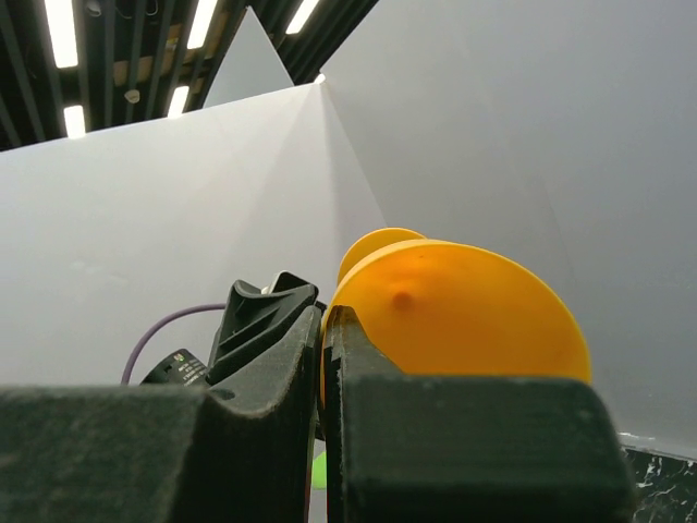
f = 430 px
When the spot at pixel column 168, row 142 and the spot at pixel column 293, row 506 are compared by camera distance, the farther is the spot at pixel column 168, row 142.
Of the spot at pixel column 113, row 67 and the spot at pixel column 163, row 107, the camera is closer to the spot at pixel column 113, row 67.
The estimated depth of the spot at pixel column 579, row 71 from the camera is 25.2 in.
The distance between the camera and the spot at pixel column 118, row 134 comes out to 31.7 in.
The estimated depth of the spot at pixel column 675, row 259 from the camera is 24.6 in.
